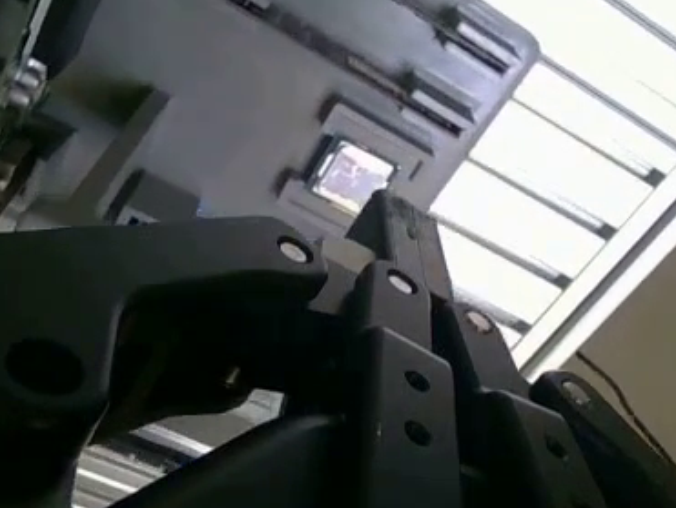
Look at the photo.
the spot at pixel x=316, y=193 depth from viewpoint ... 37.1 centimeters
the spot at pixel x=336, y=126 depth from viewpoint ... 35.2 centimeters
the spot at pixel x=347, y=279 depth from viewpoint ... 12.2 centimeters
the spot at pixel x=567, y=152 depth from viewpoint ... 37.3 centimeters
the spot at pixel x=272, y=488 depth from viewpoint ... 7.6 centimeters
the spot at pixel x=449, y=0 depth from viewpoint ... 32.6 centimeters
